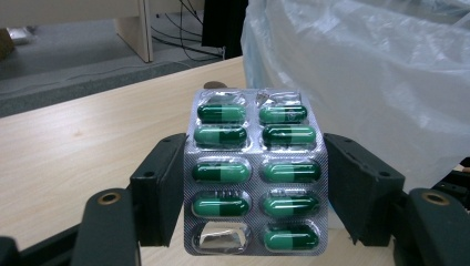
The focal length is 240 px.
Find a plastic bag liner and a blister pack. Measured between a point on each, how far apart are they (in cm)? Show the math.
Plastic bag liner: pixel (376, 58), depth ≈ 13.4 cm
Blister pack: pixel (256, 156), depth ≈ 8.7 cm
Gap in the image plane ≈ 8.8 cm
Depth gap = 13.4 − 8.7 = 4.7 cm
Straight-line distance = √(gap in the image plane² + depth gap²) = √(8.8² + 4.7²) = 10.0 cm
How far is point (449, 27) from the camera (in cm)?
12.6
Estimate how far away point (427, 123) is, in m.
0.140
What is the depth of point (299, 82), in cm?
16.9
